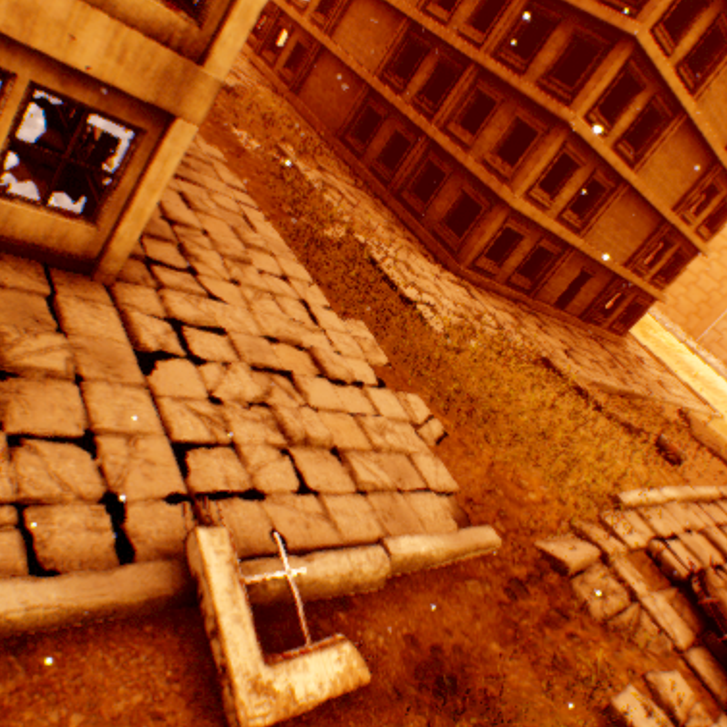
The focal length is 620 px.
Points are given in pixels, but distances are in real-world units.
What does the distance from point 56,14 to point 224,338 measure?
4.72 m

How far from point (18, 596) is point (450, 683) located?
4.71 m

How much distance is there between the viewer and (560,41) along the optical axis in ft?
66.3

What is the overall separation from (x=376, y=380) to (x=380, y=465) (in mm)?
2825

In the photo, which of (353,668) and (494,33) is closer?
(353,668)

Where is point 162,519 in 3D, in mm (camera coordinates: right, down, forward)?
(-1972, 1552, 6461)

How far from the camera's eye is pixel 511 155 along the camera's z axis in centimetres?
2690

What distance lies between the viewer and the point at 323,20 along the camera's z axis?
2985 cm

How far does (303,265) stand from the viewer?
48.1 feet

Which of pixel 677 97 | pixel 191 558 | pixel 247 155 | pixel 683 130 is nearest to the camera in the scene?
pixel 191 558

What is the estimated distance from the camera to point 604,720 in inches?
279

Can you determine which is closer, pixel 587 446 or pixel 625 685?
pixel 625 685

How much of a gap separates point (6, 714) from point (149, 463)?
2.74 metres

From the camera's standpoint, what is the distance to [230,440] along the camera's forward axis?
804cm

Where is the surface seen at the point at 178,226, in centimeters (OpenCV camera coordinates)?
(-351, -267, 1223)

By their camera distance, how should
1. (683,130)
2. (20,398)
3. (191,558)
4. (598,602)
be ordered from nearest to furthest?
1. (191,558)
2. (20,398)
3. (598,602)
4. (683,130)

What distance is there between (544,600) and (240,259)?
328 inches

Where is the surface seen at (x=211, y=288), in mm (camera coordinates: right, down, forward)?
(-2598, -1335, 11017)

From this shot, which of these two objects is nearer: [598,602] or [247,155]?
[598,602]

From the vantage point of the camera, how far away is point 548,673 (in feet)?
25.3

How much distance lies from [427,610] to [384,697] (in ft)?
4.94

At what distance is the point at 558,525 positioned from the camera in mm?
10425

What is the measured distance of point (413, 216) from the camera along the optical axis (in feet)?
78.2
